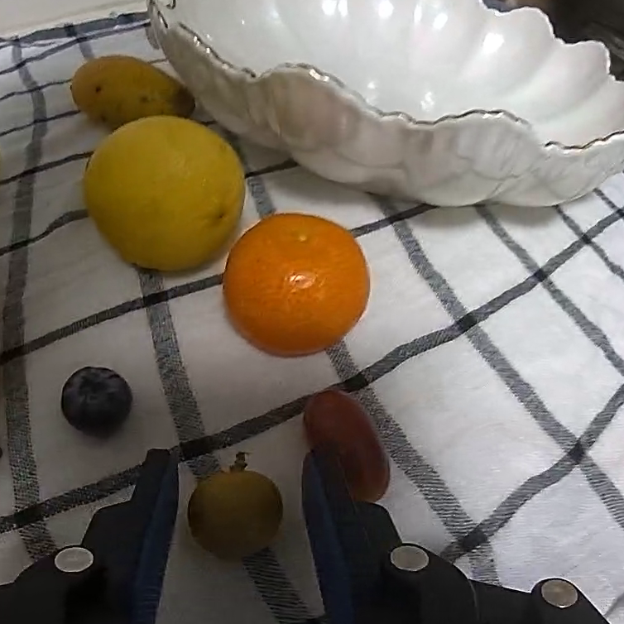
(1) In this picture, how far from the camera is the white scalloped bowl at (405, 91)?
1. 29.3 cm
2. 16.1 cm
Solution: 1.
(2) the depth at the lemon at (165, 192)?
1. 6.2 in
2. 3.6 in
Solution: 1.
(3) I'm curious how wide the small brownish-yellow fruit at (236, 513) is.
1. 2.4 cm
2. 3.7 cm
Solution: 1.
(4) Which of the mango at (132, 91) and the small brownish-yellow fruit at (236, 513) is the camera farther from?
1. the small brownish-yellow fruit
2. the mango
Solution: 2.
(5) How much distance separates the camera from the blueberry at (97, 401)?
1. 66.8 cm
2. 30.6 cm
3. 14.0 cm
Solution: 3.
